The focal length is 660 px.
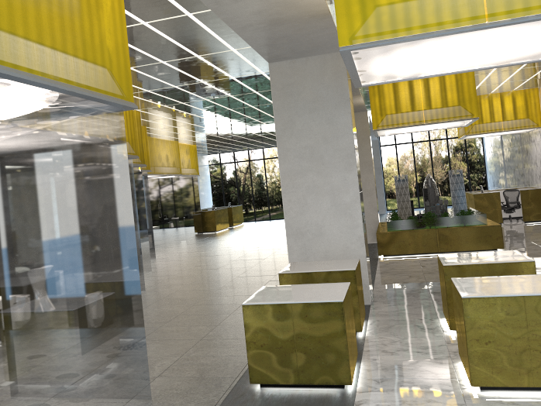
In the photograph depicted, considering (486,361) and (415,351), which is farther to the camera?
(415,351)

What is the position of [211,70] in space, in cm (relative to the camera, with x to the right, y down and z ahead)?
(-155, -353, 1755)

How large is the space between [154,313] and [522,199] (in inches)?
852

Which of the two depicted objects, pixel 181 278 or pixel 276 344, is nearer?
pixel 276 344

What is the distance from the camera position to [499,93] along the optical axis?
32.0 meters

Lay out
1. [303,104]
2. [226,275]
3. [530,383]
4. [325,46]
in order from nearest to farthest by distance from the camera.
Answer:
[530,383] → [325,46] → [303,104] → [226,275]

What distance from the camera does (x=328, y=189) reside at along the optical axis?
14638 millimetres

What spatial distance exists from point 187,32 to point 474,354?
8.06m

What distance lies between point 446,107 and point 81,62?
16507 mm

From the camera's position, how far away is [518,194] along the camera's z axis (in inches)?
1317

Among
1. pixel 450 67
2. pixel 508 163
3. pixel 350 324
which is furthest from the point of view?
pixel 508 163

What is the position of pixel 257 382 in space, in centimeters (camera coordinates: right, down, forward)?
(-20, 234, 882)

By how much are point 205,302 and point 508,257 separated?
7.17 meters

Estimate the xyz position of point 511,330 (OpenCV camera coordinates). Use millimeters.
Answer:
(2684, 1453, 8292)

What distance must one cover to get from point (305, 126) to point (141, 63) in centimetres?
421

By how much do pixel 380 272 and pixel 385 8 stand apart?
1247cm

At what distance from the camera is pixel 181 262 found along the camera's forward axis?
2637 cm

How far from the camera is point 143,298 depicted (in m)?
17.4

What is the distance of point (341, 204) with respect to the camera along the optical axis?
47.9 feet

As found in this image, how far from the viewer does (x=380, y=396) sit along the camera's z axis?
8.46 m

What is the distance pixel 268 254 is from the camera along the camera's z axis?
1057 inches

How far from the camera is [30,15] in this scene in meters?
6.07
